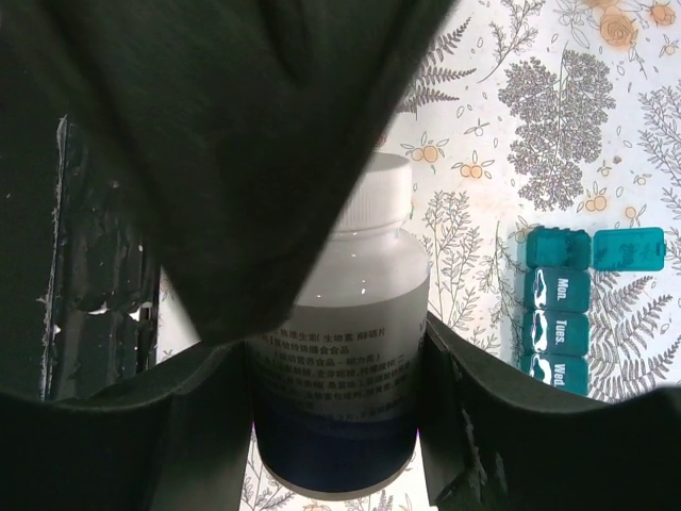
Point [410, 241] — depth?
Maybe 101 mm.
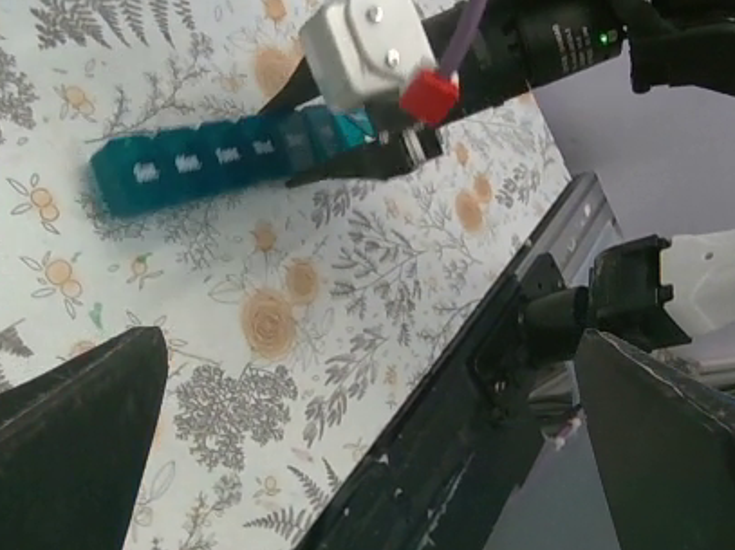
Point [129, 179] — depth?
Maybe 353 mm.
